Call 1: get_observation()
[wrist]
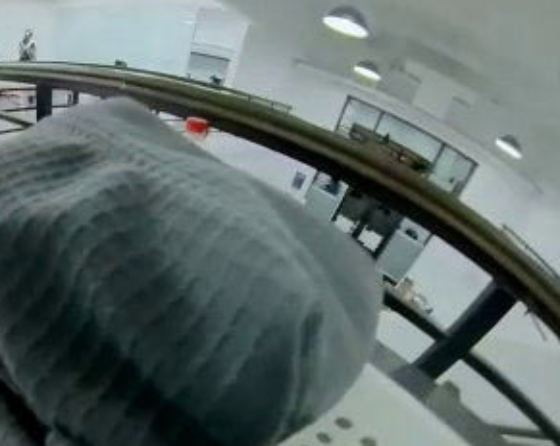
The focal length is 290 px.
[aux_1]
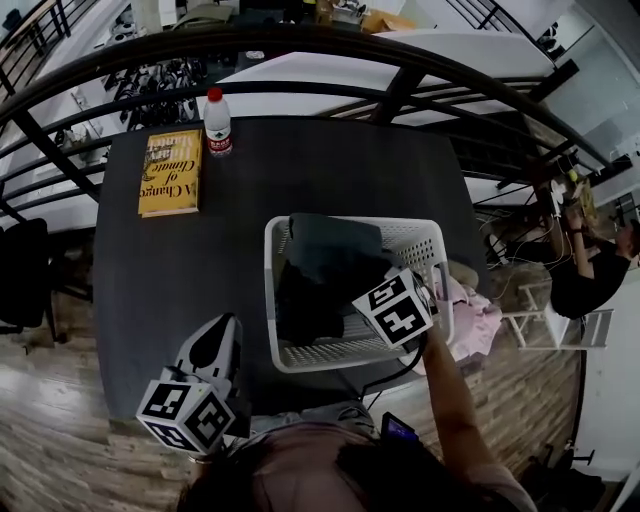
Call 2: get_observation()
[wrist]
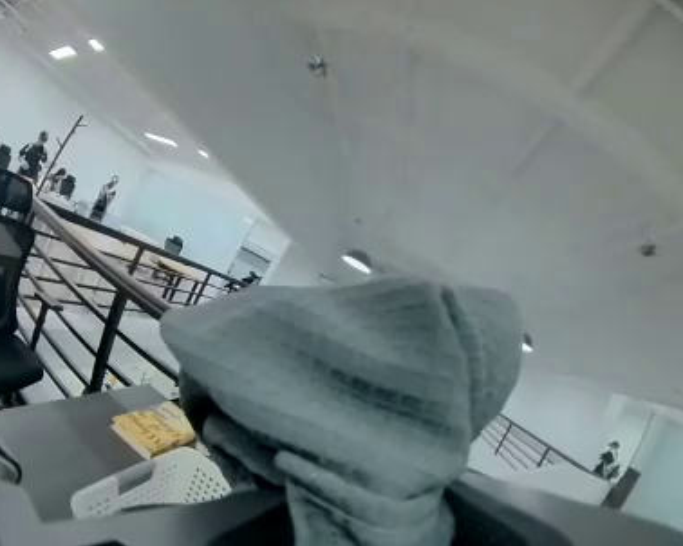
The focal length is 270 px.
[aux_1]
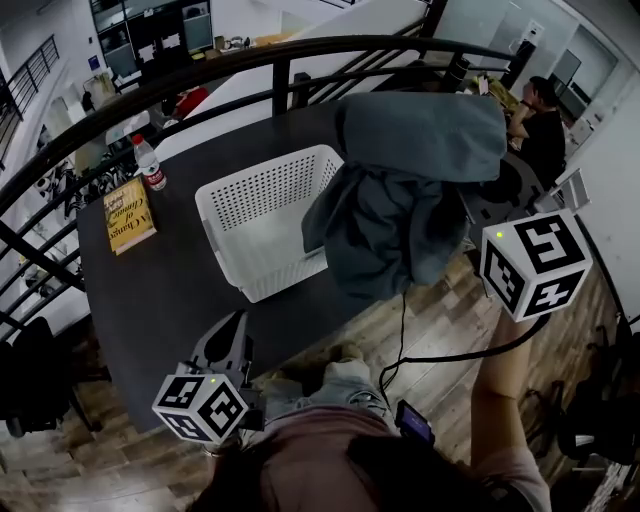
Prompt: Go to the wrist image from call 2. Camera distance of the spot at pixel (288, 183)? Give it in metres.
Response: Around 4.01 metres

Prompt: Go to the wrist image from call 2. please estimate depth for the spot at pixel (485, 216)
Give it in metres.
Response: Around 3.44 metres

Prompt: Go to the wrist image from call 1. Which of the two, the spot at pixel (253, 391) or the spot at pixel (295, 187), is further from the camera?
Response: The spot at pixel (295, 187)

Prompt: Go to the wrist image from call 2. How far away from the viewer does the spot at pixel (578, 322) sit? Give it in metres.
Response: Around 3.15 metres

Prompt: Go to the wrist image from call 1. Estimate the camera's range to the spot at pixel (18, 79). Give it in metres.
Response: Around 0.80 metres

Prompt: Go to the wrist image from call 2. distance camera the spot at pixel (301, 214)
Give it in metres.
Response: Around 4.77 metres

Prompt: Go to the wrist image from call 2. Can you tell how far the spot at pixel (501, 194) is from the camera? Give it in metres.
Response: Around 3.02 metres

